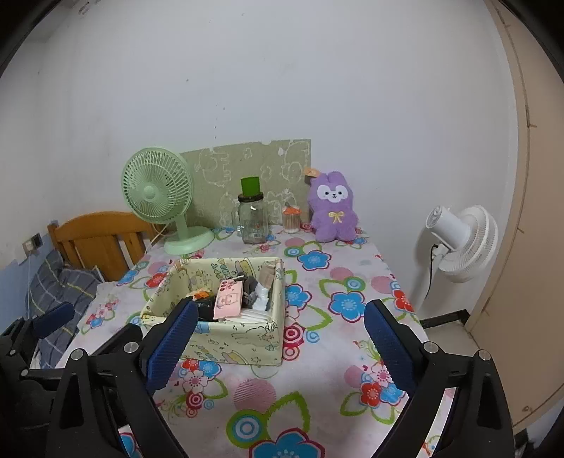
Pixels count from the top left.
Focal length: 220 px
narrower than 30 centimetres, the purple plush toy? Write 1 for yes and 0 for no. 1
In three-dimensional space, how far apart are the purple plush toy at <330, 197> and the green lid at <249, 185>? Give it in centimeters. 22.7 centimetres.
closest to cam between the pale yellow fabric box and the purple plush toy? The pale yellow fabric box.
